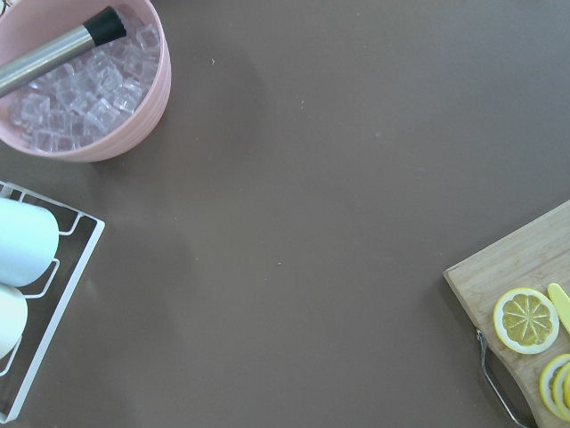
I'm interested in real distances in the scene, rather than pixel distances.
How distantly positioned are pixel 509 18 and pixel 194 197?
16.24 inches

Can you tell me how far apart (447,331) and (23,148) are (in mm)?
445

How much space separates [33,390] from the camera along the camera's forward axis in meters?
0.44

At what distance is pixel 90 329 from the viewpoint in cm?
44.7

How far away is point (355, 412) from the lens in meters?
0.40

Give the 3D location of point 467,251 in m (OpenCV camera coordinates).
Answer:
(0.185, 0.035, 0.421)

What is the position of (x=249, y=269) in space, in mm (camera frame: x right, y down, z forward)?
(-38, 57, 441)

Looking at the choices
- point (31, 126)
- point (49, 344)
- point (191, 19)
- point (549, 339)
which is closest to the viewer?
point (549, 339)

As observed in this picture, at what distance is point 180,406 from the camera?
41.9 centimetres

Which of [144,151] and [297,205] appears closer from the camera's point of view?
[297,205]

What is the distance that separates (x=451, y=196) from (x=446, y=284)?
3.63 inches

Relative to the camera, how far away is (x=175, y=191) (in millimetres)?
470

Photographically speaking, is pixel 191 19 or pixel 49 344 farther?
pixel 191 19

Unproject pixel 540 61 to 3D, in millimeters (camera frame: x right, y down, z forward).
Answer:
(281, -171, 455)

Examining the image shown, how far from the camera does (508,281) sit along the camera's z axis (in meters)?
0.40

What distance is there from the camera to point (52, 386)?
438mm

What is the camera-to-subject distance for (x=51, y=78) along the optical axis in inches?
17.33

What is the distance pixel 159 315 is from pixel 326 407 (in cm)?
19.6

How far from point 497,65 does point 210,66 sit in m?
0.33

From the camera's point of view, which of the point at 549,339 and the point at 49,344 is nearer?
the point at 549,339

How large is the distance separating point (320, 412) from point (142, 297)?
0.718ft

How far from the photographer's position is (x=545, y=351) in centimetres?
37.7

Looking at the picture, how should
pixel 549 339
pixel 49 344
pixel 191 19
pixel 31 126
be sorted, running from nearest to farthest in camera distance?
pixel 549 339, pixel 31 126, pixel 49 344, pixel 191 19
